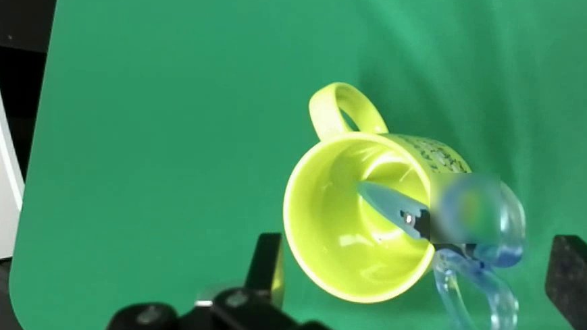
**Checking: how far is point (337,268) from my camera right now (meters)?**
The depth of point (337,268) is 0.275 meters.

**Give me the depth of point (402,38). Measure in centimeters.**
Point (402,38) appears at a camera distance of 32.6 centimeters.

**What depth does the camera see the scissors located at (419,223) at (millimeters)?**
In this image, the depth of the scissors located at (419,223) is roughly 225 millimeters.

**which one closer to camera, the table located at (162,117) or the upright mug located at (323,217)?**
Comparing the table located at (162,117) and the upright mug located at (323,217), the smaller distance from the camera belongs to the upright mug.

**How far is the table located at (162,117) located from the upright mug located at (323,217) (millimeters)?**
The table located at (162,117) and the upright mug located at (323,217) are 213 millimeters apart.

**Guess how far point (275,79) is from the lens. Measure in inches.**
Point (275,79) lies at roughly 15.0 inches from the camera.

